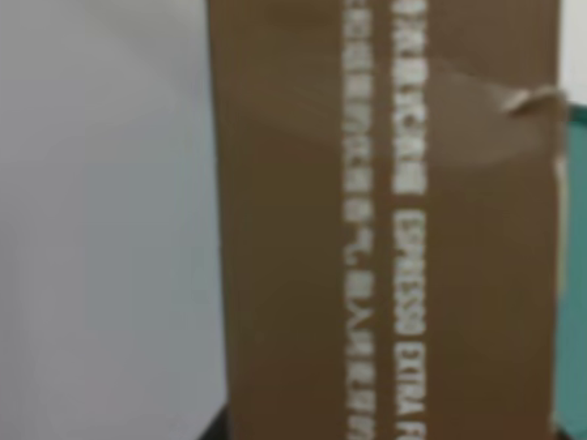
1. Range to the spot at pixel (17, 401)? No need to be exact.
Roughly 54 centimeters
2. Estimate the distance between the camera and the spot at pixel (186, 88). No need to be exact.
Roughly 60 centimeters
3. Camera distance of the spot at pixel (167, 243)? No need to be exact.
Roughly 57 centimeters
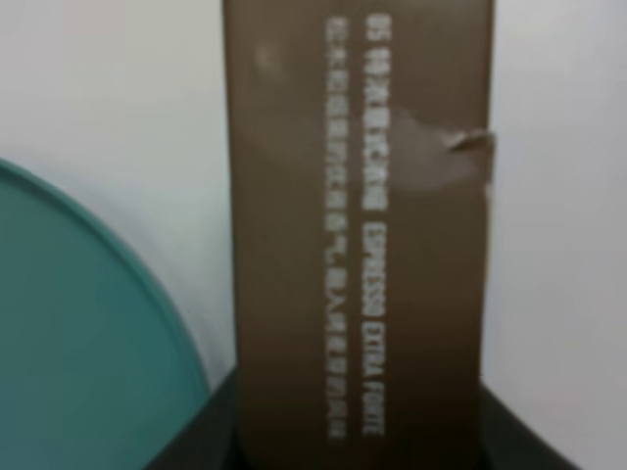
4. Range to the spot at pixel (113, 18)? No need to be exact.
Roughly 19 centimeters
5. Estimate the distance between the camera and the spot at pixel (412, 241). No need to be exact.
Roughly 7 centimeters
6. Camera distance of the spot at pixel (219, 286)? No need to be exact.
Roughly 19 centimeters
